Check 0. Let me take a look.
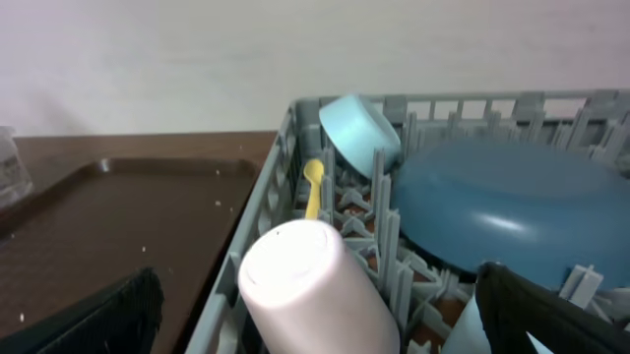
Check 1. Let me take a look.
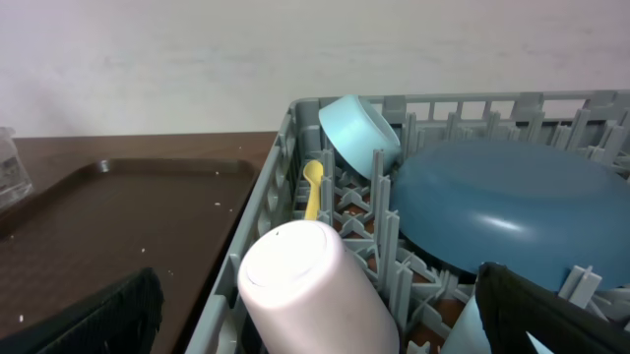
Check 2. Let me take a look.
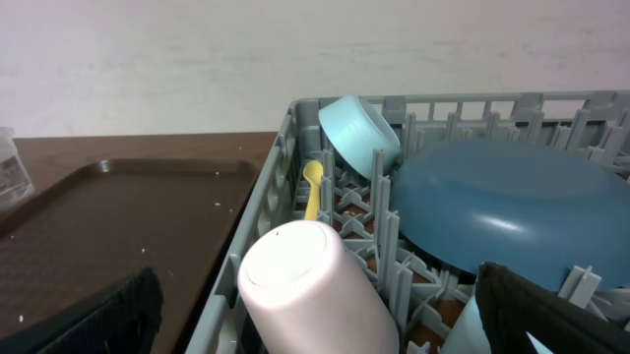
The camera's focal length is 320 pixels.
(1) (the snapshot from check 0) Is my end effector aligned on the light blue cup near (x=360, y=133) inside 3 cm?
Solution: No
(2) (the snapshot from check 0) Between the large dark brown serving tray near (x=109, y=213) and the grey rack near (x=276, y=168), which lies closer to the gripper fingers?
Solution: The grey rack
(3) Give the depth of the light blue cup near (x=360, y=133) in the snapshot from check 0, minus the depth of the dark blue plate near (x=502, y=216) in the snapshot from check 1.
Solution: 13.2 cm
